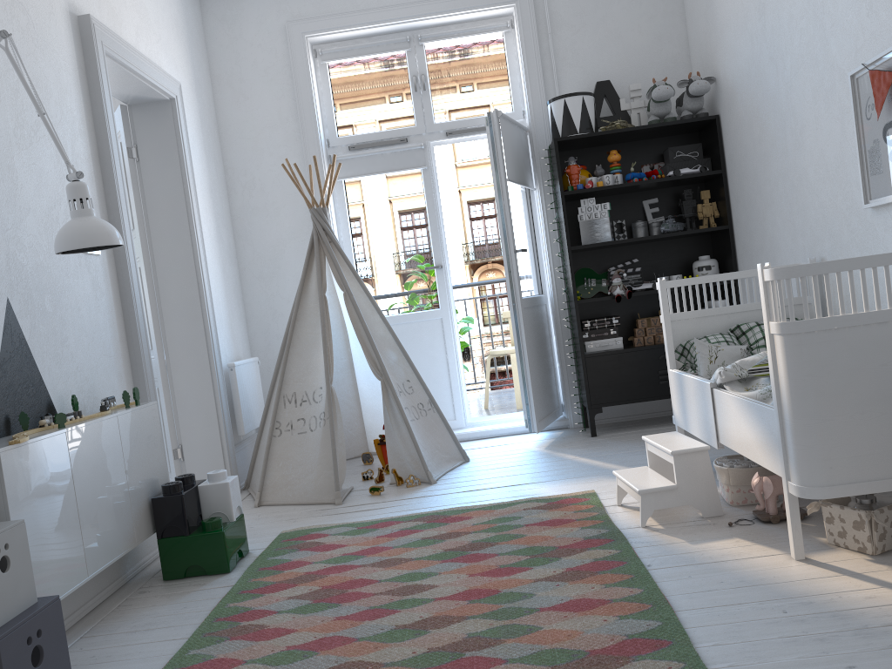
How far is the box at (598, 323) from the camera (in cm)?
448.9
